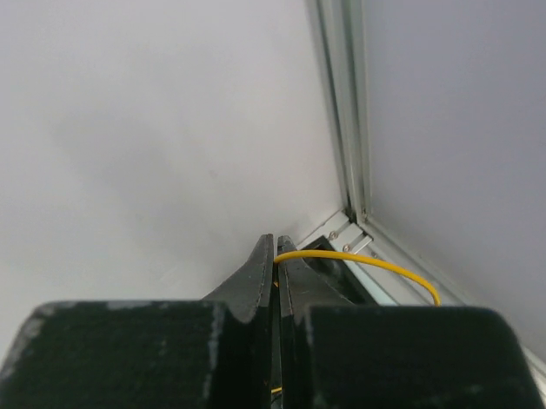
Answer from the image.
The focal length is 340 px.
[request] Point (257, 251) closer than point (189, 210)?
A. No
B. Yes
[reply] B. Yes
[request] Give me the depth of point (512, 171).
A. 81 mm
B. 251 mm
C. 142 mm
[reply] B. 251 mm
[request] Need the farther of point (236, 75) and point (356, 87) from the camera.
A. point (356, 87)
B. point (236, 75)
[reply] A. point (356, 87)
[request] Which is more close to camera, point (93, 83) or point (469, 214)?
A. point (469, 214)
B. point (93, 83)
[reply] B. point (93, 83)
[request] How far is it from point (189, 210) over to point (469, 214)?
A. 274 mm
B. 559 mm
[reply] A. 274 mm
